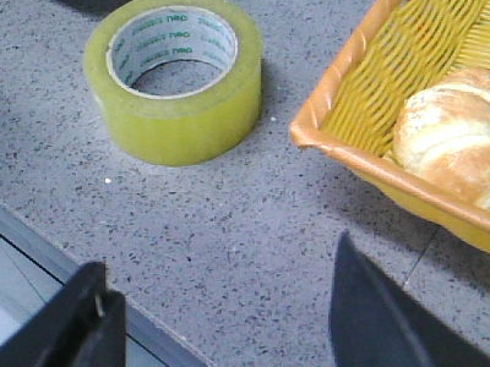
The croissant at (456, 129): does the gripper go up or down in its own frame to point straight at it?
down
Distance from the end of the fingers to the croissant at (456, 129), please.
approx. 22.0 cm
